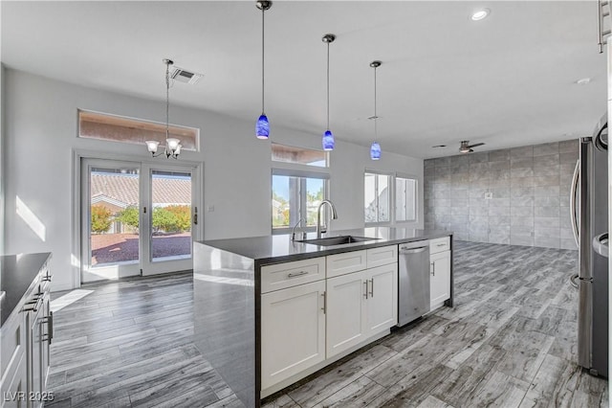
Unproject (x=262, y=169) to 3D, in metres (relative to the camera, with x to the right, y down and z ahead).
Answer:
(-0.91, -0.73, 5.89)

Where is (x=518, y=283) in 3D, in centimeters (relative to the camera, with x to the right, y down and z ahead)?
(329, 122, 438)

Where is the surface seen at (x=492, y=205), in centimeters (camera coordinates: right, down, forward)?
(575, 4, 870)

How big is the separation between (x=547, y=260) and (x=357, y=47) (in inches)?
245

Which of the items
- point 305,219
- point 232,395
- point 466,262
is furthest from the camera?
point 305,219

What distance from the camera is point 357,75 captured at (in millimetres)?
3693

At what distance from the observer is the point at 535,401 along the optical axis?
1756 mm

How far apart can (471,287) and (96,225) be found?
5700 mm

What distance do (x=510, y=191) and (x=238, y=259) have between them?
30.5ft

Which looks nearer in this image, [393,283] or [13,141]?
[393,283]

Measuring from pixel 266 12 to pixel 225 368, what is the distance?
112 inches

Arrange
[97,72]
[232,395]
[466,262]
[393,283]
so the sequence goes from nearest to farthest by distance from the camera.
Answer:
[232,395] < [393,283] < [97,72] < [466,262]

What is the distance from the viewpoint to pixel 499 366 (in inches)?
84.1

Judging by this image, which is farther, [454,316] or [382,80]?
[382,80]

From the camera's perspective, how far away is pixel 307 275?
188 cm

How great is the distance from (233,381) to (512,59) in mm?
4261

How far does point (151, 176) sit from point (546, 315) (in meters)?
5.73

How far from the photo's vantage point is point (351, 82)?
3.93 meters

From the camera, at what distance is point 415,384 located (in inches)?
75.6

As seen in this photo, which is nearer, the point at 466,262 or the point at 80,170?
the point at 80,170

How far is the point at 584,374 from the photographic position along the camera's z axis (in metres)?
2.03

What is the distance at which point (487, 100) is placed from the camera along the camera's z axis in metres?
4.54

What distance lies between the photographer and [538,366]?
2139 mm
